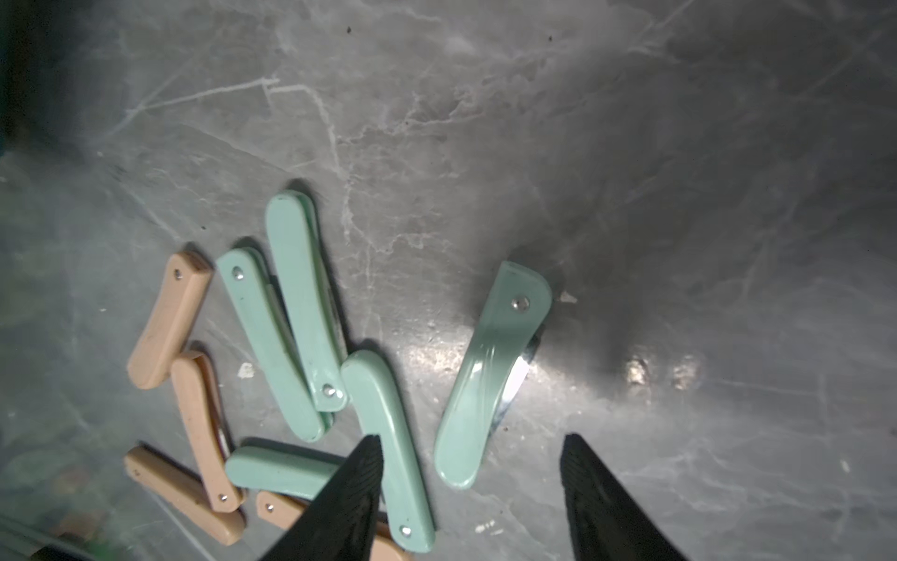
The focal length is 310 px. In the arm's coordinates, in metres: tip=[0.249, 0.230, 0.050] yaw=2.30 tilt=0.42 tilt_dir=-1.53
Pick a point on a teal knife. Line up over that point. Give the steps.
Teal knife: pixel (490, 369)
Where the gripper would land: (491, 392)
Error right in the picture ≈ 0.000 m
Error up in the picture ≈ 0.008 m
Picture right, in the arm's axes = (cos(yaw), sin(yaw)) = (cos(2.30), sin(2.30)) = (-0.666, 0.746)
Picture up, in the arm's axes = (-sin(yaw), cos(yaw)) = (-0.746, -0.666)
Move = error right × picture right + error up × picture up = 0.000 × (-0.666, 0.746) + 0.008 × (-0.746, -0.666) = (-0.006, -0.005) m
Goal = tip + move = (0.249, 0.230) + (-0.006, -0.005) = (0.243, 0.225) m
Distance to move = √((-0.006)² + (-0.005)²) = 0.008 m
Lined up already (within 0.02 m)? 0.008 < 0.02, so yes
